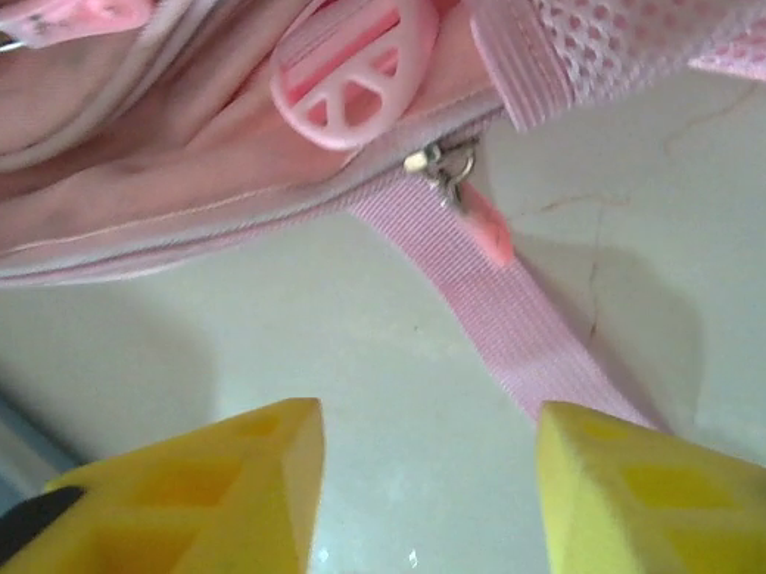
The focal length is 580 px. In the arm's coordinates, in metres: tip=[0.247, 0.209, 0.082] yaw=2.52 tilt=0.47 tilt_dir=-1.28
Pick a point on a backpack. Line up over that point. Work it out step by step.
Backpack: at (432, 21)
Going straight down, the gripper lands at: (527, 302)
Error right in the picture ≈ -0.008 m
Error up in the picture ≈ 0.067 m
Picture right, in the arm's axes = (cos(yaw), sin(yaw)) = (cos(2.52), sin(2.52)) = (-0.813, 0.582)
Picture up, in the arm's axes = (-sin(yaw), cos(yaw)) = (-0.582, -0.813)
Move = error right × picture right + error up × picture up = -0.008 × (-0.813, 0.582) + 0.067 × (-0.582, -0.813) = (-0.032, -0.059) m
New position = tip + move = (0.247, 0.209) + (-0.032, -0.059) = (0.215, 0.150) m
Distance to move = √((-0.032)² + (-0.059)²) = 0.067 m
Lined up before moving (within 0.02 m)? 0.067 ≥ 0.02, so no
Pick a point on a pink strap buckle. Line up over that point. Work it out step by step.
Pink strap buckle: at (349, 62)
Going straight down, the gripper lands at: (527, 302)
Error right in the picture ≈ -0.022 m
Error up in the picture ≈ 0.059 m
Picture right, in the arm's axes = (cos(yaw), sin(yaw)) = (cos(2.52), sin(2.52)) = (-0.813, 0.582)
Picture up, in the arm's axes = (-sin(yaw), cos(yaw)) = (-0.582, -0.813)
Move = error right × picture right + error up × picture up = -0.022 × (-0.813, 0.582) + 0.059 × (-0.582, -0.813) = (-0.016, -0.061) m
New position = tip + move = (0.247, 0.209) + (-0.016, -0.061) = (0.231, 0.148) m
Distance to move = √((-0.016)² + (-0.061)²) = 0.063 m
Lined up before moving (within 0.02 m)? 0.063 ≥ 0.02, so no
